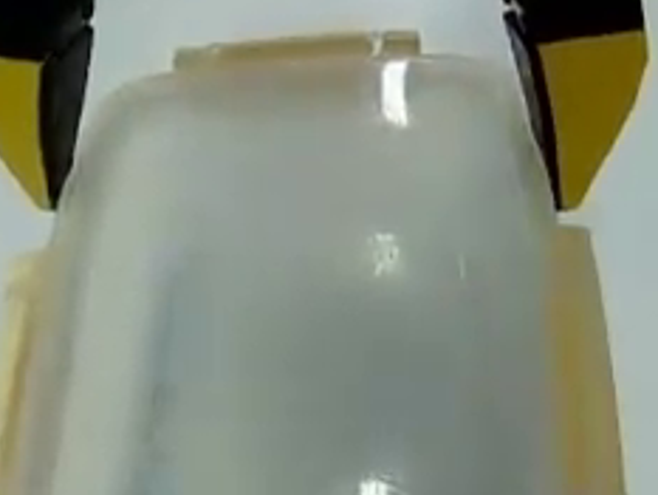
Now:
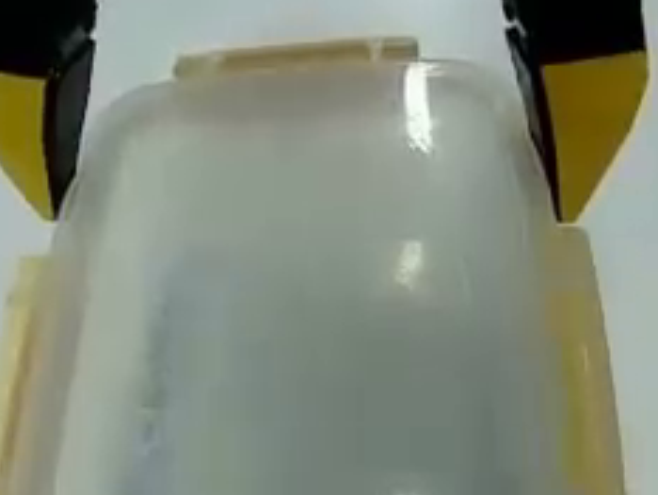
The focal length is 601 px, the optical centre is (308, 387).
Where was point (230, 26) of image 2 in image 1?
hidden
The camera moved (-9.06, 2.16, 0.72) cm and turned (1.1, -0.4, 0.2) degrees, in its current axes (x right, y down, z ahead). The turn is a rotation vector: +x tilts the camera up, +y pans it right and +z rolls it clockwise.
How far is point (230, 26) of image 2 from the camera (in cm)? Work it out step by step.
In image 1: hidden, so can't triangulate
Depth ≈ 25.3 cm
